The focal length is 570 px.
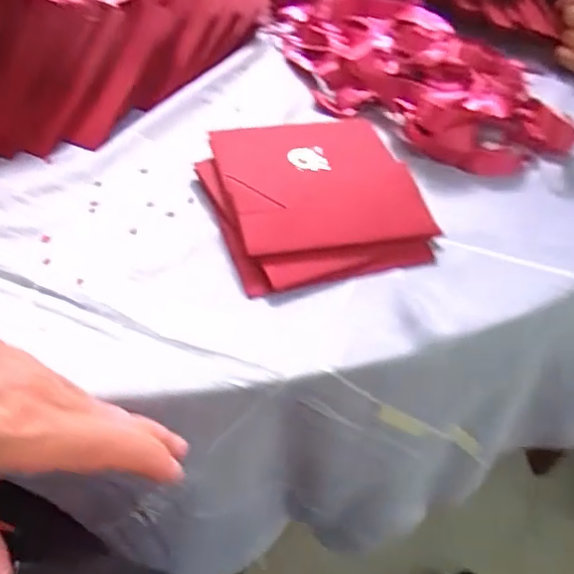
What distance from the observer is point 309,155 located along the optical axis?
1.434ft

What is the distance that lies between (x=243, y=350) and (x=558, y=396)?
0.885 feet

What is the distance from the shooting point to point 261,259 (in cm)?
37.0

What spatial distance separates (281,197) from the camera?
1.305 feet

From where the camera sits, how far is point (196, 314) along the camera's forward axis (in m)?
0.349

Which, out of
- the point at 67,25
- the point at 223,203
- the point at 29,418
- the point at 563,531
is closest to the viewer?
the point at 29,418

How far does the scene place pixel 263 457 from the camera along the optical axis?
40.2 centimetres

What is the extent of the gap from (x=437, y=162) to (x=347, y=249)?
16.2cm

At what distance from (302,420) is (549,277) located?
8.06 inches

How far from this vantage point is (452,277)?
0.399 m

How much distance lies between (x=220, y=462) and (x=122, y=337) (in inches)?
4.16

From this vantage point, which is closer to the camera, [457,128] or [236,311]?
[236,311]

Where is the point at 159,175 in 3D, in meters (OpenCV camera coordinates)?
(-0.099, -0.087, 0.442)

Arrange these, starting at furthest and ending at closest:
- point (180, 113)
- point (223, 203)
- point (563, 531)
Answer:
point (563, 531) > point (180, 113) > point (223, 203)

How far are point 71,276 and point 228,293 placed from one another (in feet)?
0.331

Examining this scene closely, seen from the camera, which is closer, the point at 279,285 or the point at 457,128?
the point at 279,285

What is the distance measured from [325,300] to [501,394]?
15.8cm

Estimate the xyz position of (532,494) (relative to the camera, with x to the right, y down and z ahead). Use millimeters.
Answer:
(543, 458, 1259)

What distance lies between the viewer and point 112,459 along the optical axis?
22.9cm

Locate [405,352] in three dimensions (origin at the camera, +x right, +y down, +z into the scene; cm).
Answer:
(7.2, 3.9, 34.4)

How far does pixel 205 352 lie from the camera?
1.089ft

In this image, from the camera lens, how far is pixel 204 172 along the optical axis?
1.418 feet

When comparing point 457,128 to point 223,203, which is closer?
point 223,203
